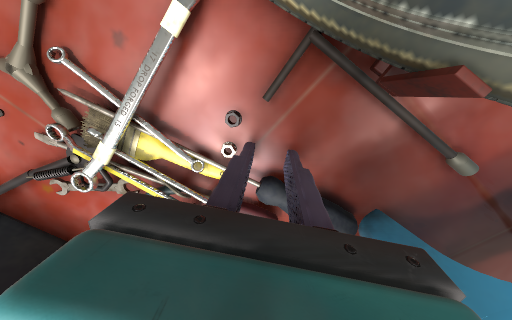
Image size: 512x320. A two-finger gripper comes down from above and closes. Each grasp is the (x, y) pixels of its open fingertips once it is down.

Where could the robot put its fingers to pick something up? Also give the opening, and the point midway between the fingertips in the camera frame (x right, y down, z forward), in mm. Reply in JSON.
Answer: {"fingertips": [[221, 104], [246, 131]], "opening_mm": 39, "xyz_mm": [-24, -45, 200]}

